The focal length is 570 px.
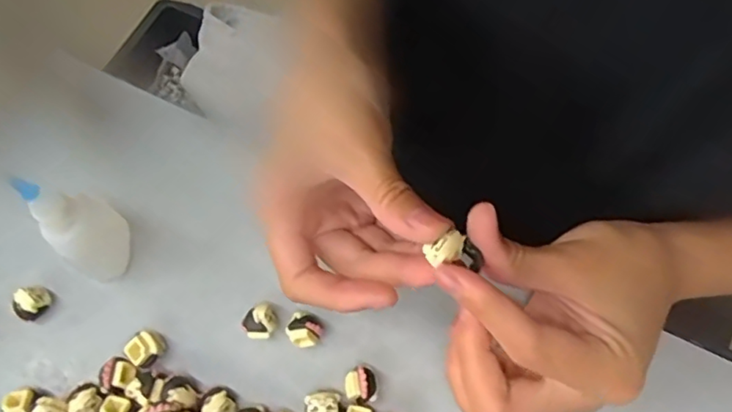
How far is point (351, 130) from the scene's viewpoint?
0.754ft

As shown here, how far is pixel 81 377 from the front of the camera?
0.278 m

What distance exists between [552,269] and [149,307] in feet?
0.640

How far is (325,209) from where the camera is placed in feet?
0.859

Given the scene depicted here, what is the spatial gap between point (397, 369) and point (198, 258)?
11.8cm

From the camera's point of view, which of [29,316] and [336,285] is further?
[29,316]

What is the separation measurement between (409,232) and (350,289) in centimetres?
3.5

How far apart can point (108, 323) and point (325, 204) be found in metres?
0.128

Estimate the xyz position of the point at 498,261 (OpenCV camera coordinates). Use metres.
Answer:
(0.050, 0.021, 0.216)

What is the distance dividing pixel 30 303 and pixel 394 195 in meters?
0.190

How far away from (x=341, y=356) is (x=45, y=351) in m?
0.147

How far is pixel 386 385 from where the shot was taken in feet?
0.898

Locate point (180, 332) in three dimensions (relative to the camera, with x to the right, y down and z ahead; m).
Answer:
(-0.092, 0.063, 0.285)

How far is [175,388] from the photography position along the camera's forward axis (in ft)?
0.863

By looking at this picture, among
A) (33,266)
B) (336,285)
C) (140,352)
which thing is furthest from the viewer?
(33,266)

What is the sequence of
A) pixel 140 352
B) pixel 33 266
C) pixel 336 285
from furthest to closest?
pixel 33 266
pixel 140 352
pixel 336 285

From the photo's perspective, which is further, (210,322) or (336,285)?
(210,322)

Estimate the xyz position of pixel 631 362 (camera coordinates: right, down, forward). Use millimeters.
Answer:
(99, 59, 215)

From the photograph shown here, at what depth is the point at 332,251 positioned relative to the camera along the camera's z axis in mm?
255

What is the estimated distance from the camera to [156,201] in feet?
1.021

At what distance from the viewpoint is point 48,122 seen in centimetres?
31.6

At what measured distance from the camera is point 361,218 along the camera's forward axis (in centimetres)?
26.9
